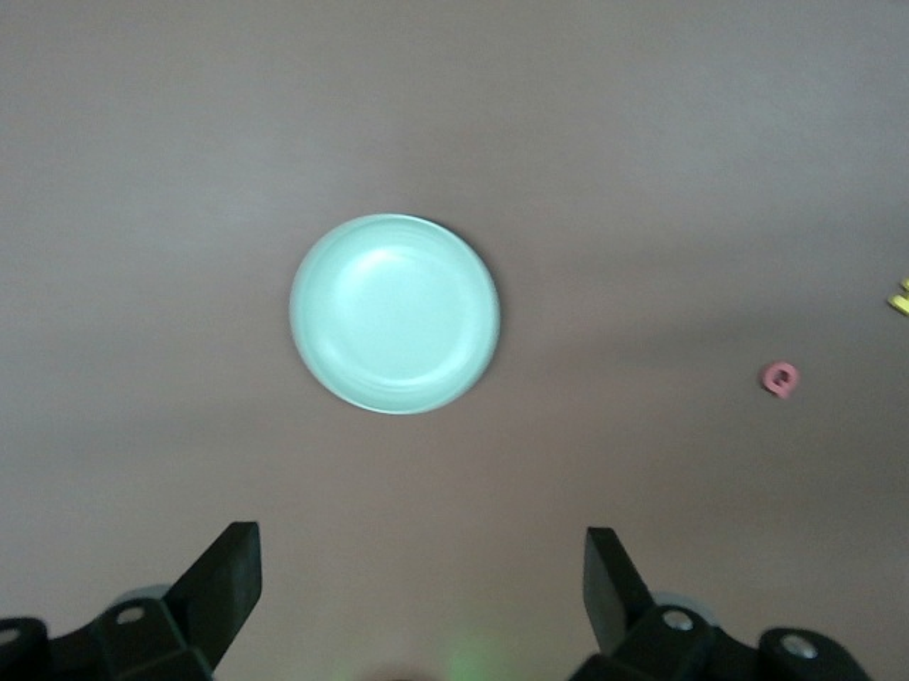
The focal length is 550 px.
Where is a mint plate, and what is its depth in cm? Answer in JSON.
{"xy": [395, 314], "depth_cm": 56.3}
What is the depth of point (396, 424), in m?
0.595
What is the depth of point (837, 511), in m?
0.614
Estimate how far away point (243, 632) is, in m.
0.659
